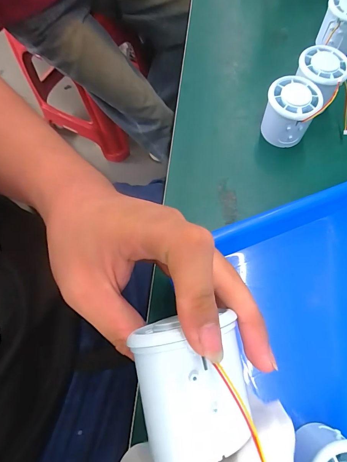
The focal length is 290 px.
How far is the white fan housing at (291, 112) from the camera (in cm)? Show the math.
Endpoints: (291, 75), (291, 147)
True size ≈ 8.1 cm
Size in pixels = 147 − 75 = 72 px
Depth = focal length × true size ÷ size in pixels = 290 × 8.1 ÷ 72 = 32.6 cm
